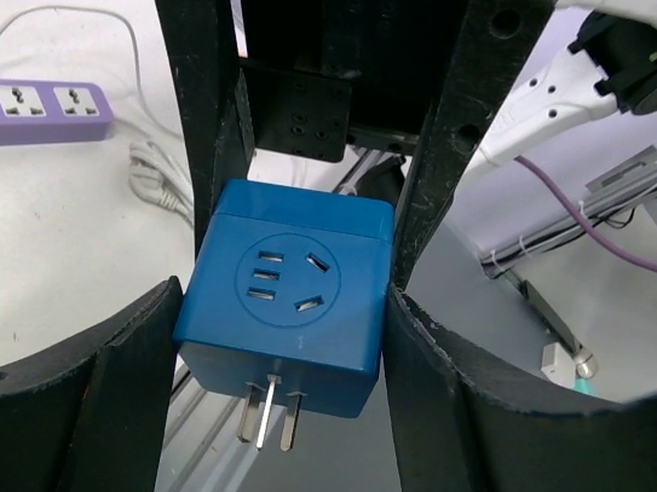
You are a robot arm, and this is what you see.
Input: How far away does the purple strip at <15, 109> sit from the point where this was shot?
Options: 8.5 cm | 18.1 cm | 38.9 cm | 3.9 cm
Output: 38.9 cm
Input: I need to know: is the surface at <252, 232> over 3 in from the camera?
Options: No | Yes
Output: Yes
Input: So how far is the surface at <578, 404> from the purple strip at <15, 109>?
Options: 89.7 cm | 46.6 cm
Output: 46.6 cm
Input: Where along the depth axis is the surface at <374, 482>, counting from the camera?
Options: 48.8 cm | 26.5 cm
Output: 48.8 cm
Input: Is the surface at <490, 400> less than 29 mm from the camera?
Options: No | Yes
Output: No
